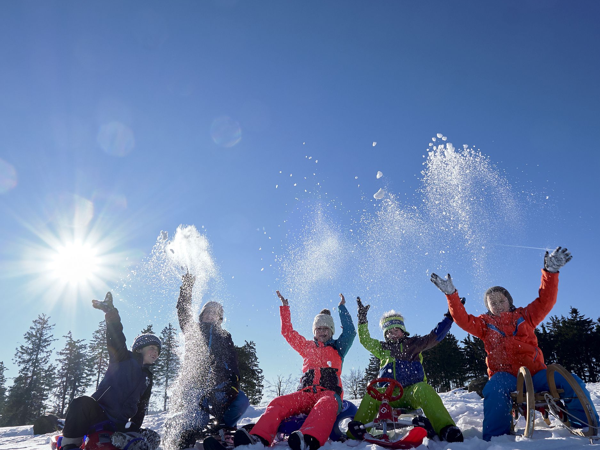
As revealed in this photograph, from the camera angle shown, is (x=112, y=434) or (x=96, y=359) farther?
(x=96, y=359)

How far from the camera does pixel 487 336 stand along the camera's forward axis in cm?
480

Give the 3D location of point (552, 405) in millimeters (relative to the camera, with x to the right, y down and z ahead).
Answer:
(2746, 1999, 3918)

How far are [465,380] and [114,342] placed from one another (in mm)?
37624

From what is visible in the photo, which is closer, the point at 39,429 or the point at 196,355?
the point at 196,355

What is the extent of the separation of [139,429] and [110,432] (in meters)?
0.43

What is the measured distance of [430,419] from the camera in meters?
4.38

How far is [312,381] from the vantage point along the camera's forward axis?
540 cm

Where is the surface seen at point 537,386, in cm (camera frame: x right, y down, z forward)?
(282, 195, 429)

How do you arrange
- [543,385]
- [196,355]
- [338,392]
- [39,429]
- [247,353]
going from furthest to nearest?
1. [247,353]
2. [39,429]
3. [196,355]
4. [338,392]
5. [543,385]

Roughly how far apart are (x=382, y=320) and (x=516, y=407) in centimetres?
239

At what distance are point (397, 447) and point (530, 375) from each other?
5.82ft

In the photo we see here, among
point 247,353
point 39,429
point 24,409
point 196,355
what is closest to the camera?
point 196,355

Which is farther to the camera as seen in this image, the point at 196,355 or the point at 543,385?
the point at 196,355

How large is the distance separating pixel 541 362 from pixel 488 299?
976 millimetres

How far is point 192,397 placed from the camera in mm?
5484

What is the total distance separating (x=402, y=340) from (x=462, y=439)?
2.03m

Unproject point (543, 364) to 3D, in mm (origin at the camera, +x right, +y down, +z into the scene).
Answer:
(3143, 1836, 4639)

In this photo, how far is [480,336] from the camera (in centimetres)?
480

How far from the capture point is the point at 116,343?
17.4ft

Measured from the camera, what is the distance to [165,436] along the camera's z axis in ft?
17.7

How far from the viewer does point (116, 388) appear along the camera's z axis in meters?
5.04

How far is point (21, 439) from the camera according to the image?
9.16 m
